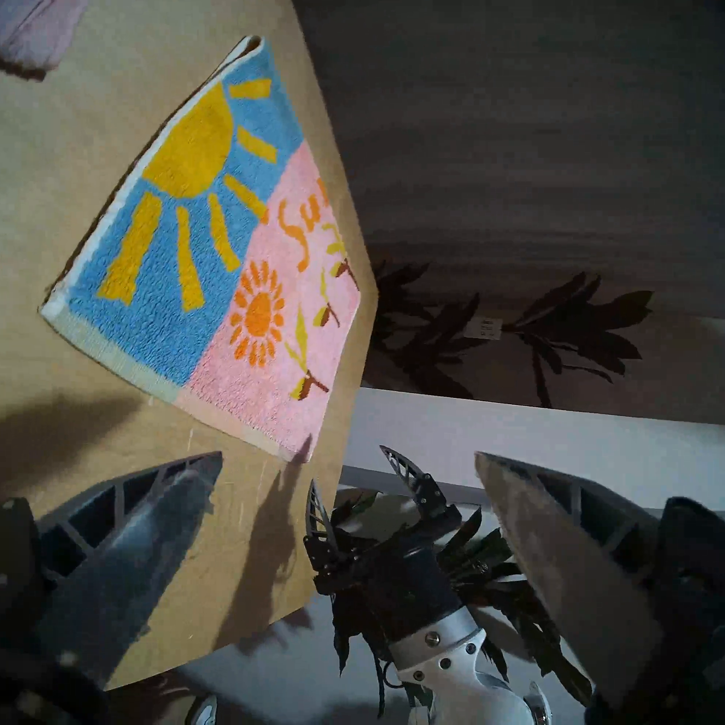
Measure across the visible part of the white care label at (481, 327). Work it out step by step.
Physical size ≈ 12.2 cm
Edge pixels: (465, 326), (501, 329)
Size in the image = sqrt((501 - 465)^2 + (329 - 326)^2) = 36 px
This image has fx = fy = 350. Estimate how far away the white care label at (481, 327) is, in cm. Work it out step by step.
Distance = focal length * physical size / size in the image = 350 * 12.2 / 36 = 118.6 cm
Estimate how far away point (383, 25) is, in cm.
68.5
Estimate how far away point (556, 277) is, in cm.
128.1
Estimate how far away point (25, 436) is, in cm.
14.2
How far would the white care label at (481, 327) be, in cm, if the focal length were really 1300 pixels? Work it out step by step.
Distance = focal length * physical size / size in the image = 1300 * 12.2 / 36 = 440.6 cm
